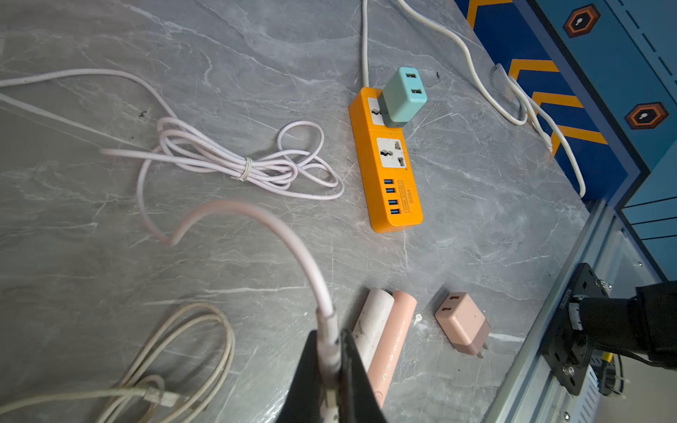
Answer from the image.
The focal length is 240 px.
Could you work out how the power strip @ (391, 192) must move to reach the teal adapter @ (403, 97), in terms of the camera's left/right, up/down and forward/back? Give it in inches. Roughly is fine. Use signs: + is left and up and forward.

[+0, +4, +0]

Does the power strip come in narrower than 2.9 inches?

Yes

